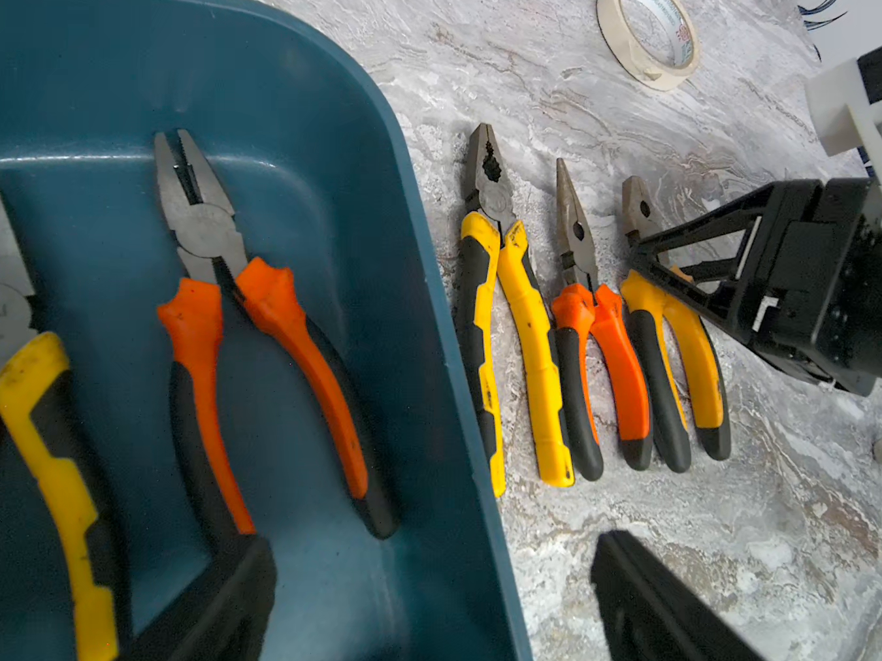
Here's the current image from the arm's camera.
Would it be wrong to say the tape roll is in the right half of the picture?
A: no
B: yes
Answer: A
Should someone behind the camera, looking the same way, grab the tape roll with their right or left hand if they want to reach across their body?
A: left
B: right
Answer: A
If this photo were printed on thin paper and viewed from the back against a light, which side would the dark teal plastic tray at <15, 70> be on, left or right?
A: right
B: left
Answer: A
